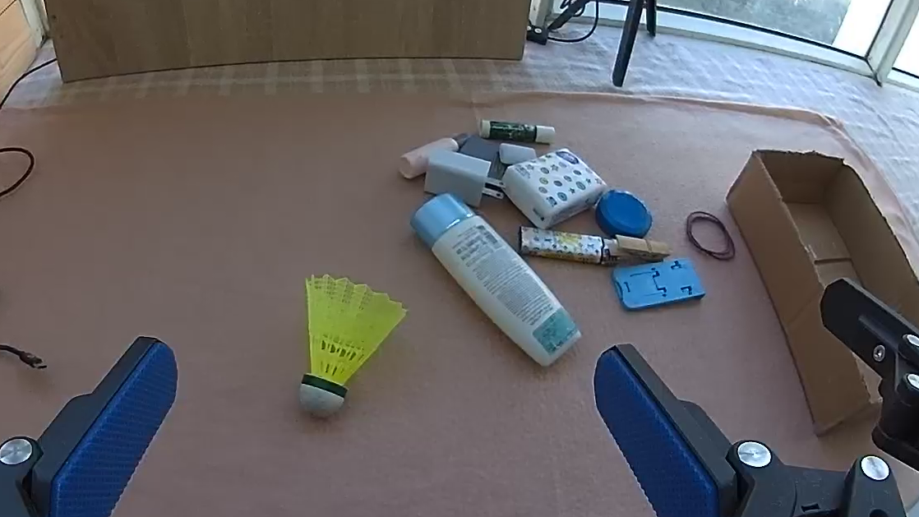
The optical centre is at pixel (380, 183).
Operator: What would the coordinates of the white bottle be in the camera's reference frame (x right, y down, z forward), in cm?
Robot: (7.1, 5.5, 32.5)
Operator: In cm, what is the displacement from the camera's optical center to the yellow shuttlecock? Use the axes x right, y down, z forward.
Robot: (-2.4, 8.8, 28.2)
